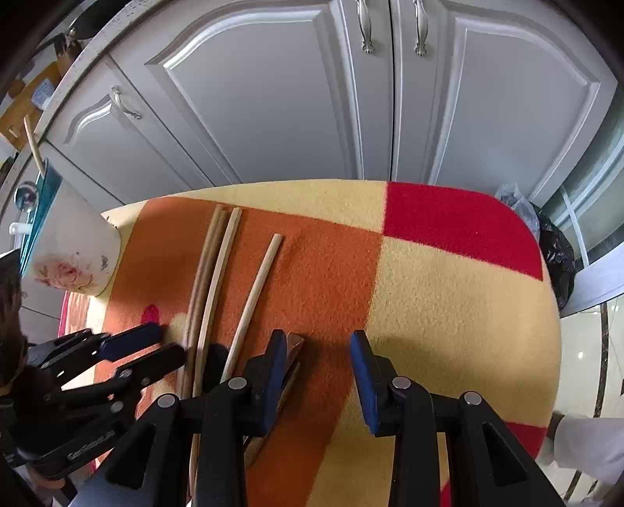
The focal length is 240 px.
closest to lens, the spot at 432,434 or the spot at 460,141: spot at 432,434
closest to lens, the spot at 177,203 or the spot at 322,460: spot at 322,460
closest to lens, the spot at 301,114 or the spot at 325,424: spot at 325,424
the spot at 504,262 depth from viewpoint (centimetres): 13
